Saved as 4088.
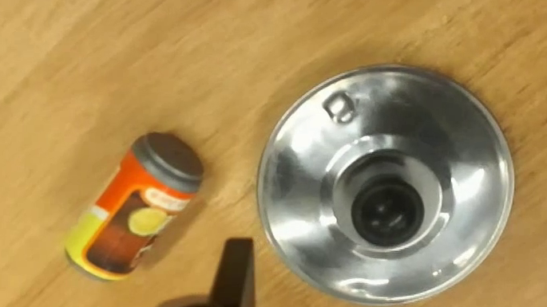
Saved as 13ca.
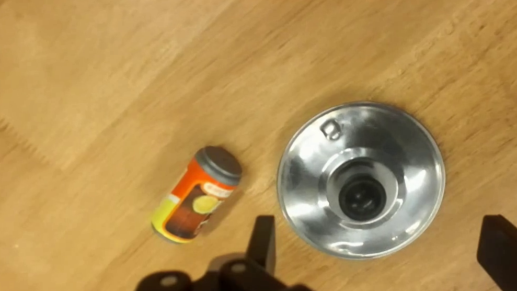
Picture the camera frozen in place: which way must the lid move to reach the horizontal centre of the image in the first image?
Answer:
Left
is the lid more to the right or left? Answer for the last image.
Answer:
Right
